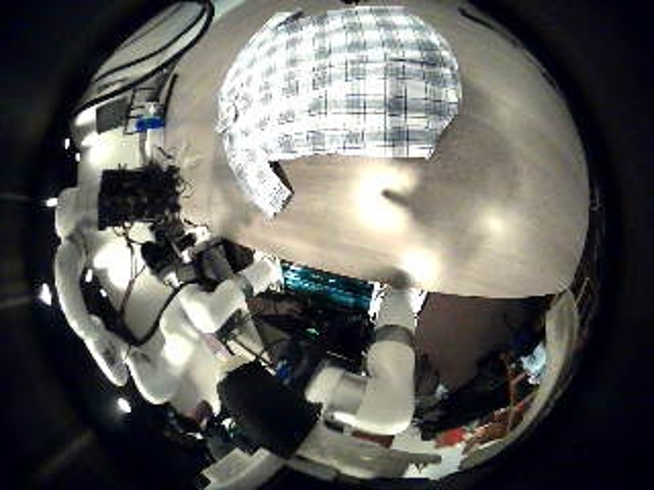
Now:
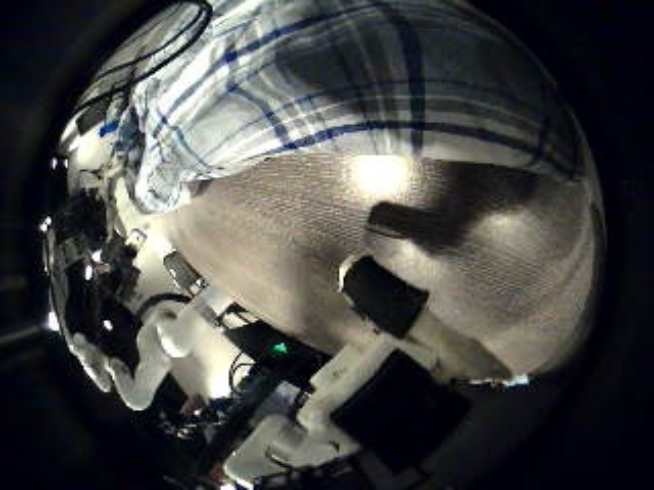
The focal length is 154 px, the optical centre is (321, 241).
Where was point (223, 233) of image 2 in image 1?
[323, 177]
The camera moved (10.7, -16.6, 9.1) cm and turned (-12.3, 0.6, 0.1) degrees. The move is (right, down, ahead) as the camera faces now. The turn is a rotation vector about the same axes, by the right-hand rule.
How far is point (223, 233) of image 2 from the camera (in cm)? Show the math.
In image 1: (323, 177)
Lens distortion: too large to triangulate
Depth ≈ 15.1 cm
